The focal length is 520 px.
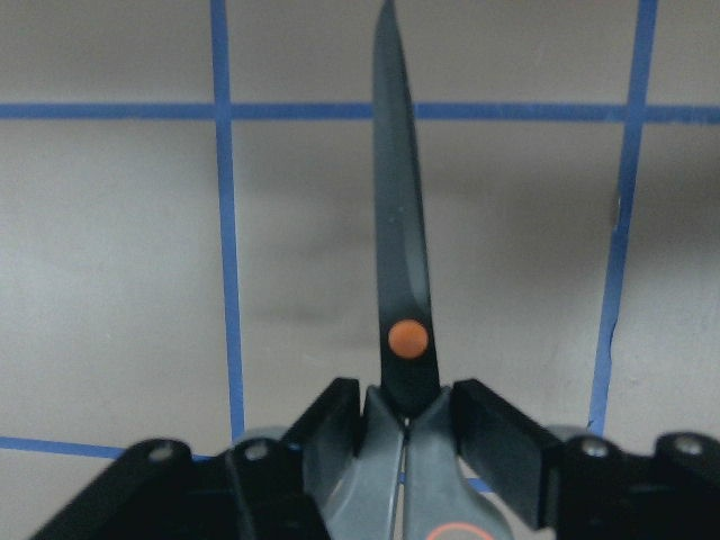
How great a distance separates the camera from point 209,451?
351 mm

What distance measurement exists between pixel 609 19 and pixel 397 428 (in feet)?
0.864

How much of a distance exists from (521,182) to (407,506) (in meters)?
0.221

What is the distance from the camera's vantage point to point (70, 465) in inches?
14.36

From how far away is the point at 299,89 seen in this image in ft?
1.011

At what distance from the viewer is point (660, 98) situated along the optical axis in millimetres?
288

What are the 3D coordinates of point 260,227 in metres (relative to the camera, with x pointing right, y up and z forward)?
(-0.065, 0.025, 0.322)

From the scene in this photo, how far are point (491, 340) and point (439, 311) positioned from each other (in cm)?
3.6

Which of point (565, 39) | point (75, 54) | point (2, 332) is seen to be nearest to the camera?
point (565, 39)

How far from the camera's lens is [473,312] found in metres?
0.315

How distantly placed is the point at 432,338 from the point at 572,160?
20.1 cm

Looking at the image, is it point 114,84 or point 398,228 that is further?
point 114,84

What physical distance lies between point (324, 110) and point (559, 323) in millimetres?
189

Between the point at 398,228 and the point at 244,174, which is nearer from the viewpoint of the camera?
the point at 398,228

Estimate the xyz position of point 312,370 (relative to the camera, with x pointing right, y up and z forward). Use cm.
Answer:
(-3.4, -6.5, 33.1)

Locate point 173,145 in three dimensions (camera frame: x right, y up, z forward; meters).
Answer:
(-0.118, 0.076, 0.322)

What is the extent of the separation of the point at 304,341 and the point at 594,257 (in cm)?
18.2

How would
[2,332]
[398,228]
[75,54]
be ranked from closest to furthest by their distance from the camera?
[398,228]
[75,54]
[2,332]

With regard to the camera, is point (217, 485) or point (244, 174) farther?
point (244, 174)

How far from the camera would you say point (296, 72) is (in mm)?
307

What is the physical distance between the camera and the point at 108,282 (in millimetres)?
338

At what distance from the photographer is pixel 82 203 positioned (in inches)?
13.13

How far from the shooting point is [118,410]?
0.350m
